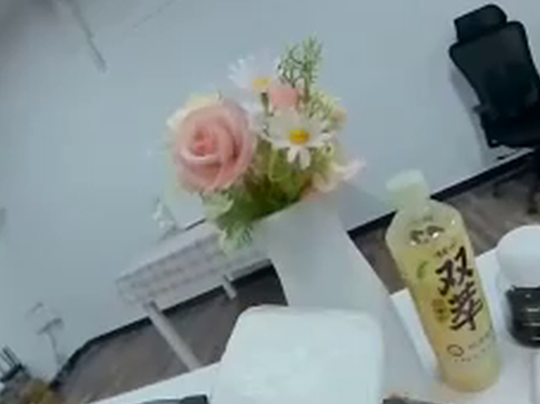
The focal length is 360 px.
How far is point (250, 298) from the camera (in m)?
2.571
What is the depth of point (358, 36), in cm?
213.8
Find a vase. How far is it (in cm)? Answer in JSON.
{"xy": [319, 264], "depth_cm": 26.5}
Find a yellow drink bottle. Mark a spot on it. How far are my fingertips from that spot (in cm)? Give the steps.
Where the fingertips would meet: at (269, 394), depth ≈ 10.7 cm
Yellow drink bottle: at (429, 243), depth ≈ 24.9 cm
Ahead = object depth − fingertip depth = 24.9 − 10.7 = 14.2 cm
Right of the fingertips ≈ 10.6 cm
Down from the fingertips ≈ -4.0 cm
Distance = √(ahead² + right² + down²) = √(14.2² + 10.6² + (-4.0)²) = 18.2 cm
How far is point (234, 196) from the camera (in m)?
0.240
